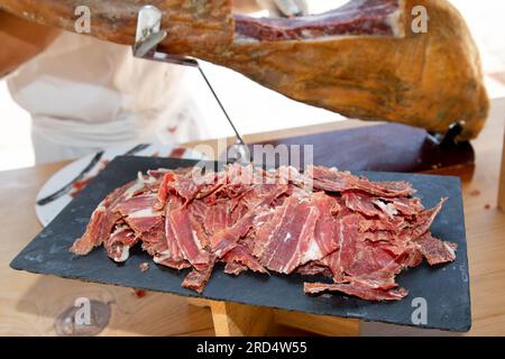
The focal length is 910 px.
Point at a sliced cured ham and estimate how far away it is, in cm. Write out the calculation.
Location: (273, 226)
Opposite edges: (91, 215), (455, 246)
Size in pixels = √((455 - 91)² + (246 - 215)²) = 365 px
True size ≈ 26.9 cm
Distance = focal length × true size / size in pixels = 910 × 26.9 / 365 = 67.1 cm
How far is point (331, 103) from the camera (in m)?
0.78
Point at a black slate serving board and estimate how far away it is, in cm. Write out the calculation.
Location: (256, 285)
Opposite edges: (34, 241), (468, 278)
Size in pixels = √((468 - 34)² + (278 - 241)²) = 436 px
True size ≈ 31.0 cm
Distance = focal length × true size / size in pixels = 910 × 31.0 / 436 = 64.7 cm
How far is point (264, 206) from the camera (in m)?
0.68
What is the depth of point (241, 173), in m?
0.71
